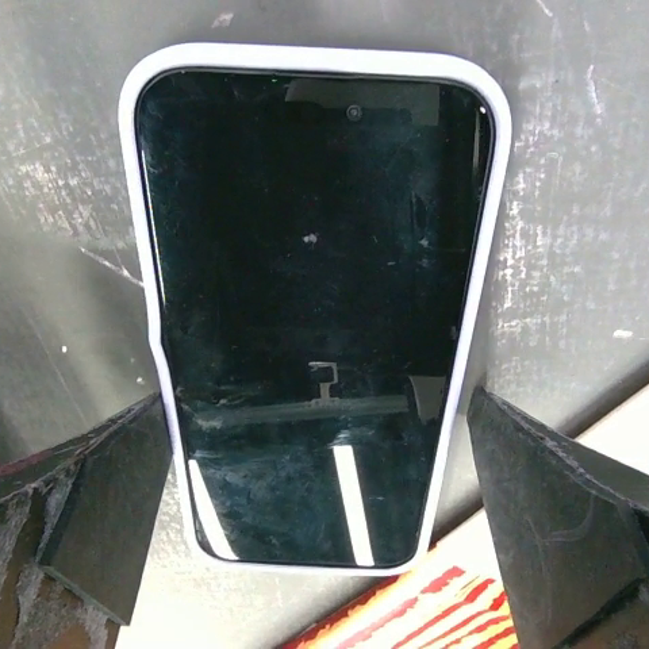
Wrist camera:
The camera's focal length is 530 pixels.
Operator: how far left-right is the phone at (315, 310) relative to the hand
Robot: 0.1 cm to the left.
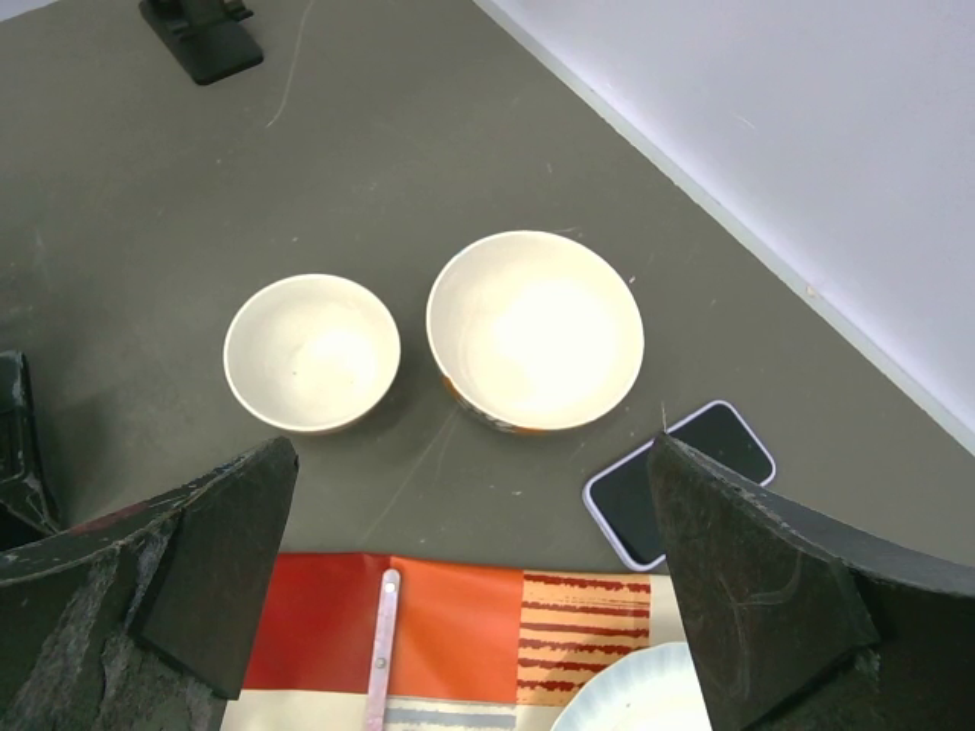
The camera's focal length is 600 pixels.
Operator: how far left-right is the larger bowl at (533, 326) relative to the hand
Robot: 4.2 cm to the right.
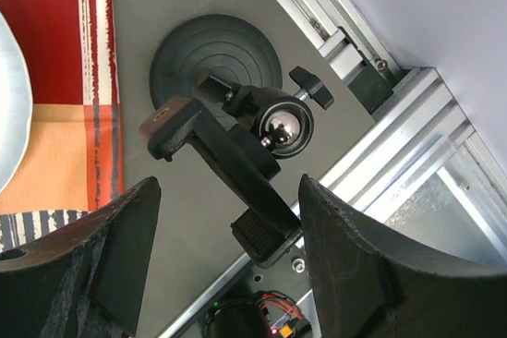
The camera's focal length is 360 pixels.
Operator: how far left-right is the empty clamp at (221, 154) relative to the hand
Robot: 0.2 cm to the left.
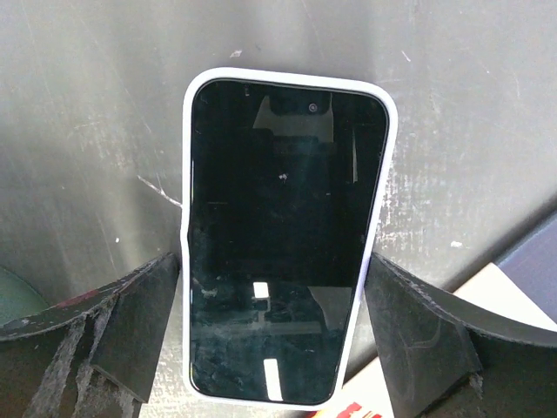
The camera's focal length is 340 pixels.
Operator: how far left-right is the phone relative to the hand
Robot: 0.6 cm to the right.
